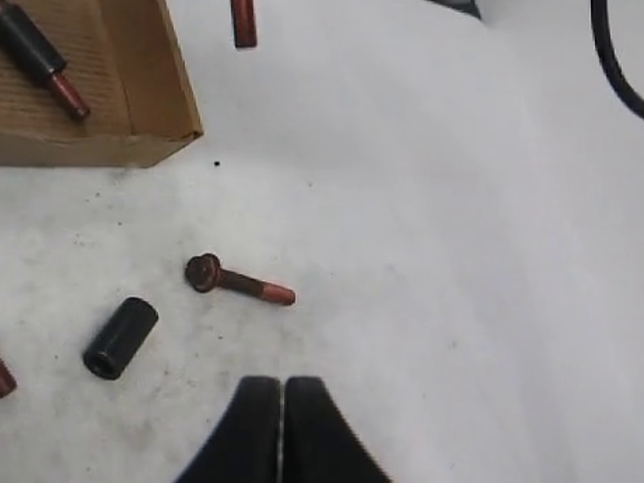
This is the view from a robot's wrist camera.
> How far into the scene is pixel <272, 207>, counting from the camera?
From where the picture was taken, pixel <272, 207> is about 41.7 centimetres away.
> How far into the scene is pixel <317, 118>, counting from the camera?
From where the picture was taken, pixel <317, 118> is about 48.9 centimetres away.
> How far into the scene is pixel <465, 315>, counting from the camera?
From where the picture was taken, pixel <465, 315> is about 54.0 centimetres away.
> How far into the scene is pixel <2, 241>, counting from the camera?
From where the picture was taken, pixel <2, 241> is about 28.1 centimetres away.
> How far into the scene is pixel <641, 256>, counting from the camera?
From where the picture was taken, pixel <641, 256> is about 72.0 centimetres away.
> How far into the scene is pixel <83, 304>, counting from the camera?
From where the picture was taken, pixel <83, 304> is about 29.8 centimetres away.
